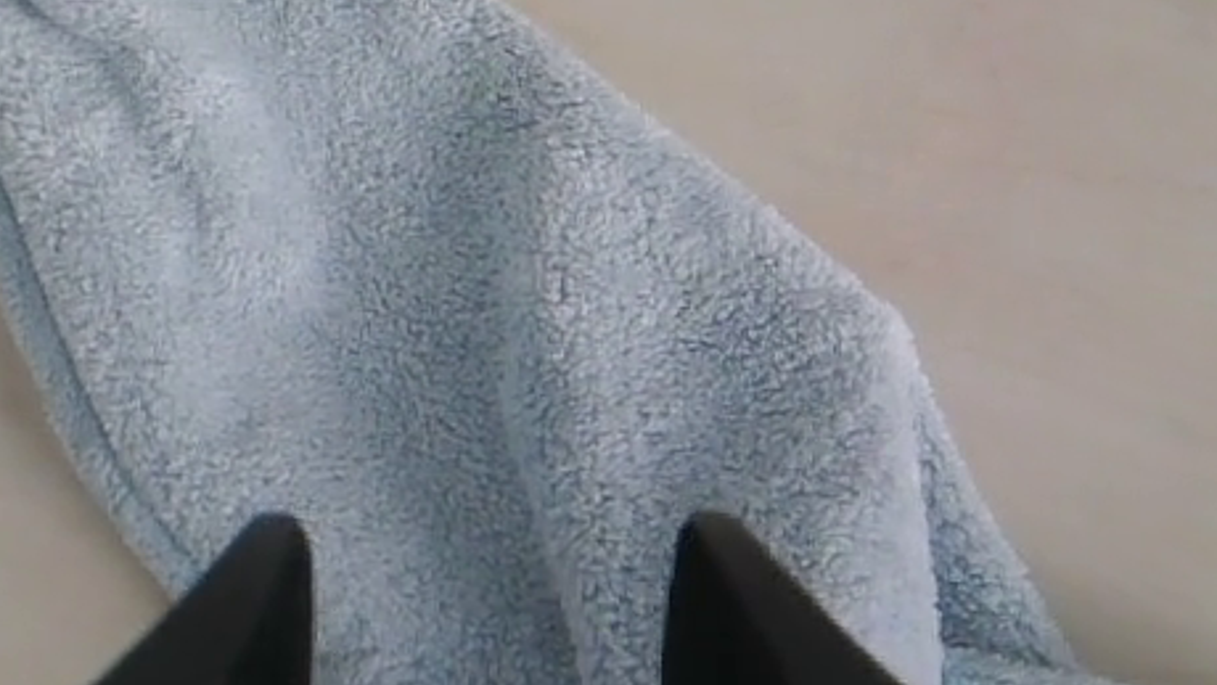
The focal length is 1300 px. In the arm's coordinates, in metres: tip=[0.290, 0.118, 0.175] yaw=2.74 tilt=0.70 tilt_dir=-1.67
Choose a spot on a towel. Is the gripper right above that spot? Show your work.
Towel: at (342, 260)
Going straight down, the gripper lands at: (677, 647)
Offset right in the picture ~ -0.074 m
Offset up in the picture ~ 0.086 m
Picture right, in the arm's axes = (cos(yaw), sin(yaw)) = (cos(2.74), sin(2.74)) = (-0.920, 0.391)
Picture up, in the arm's axes = (-sin(yaw), cos(yaw)) = (-0.391, -0.920)
Move = offset right * picture right + offset up * picture up = -0.074 * (-0.920, 0.391) + 0.086 * (-0.391, -0.920) = (0.034, -0.108) m
Target = tip + move = (0.290, 0.118) + (0.034, -0.108) = (0.324, 0.010) m
Distance to move = sqrt(0.034**2 + (-0.108)**2) = 0.113 m
Lined up (within 0.02 m)? 0.113 >= 0.02, so no
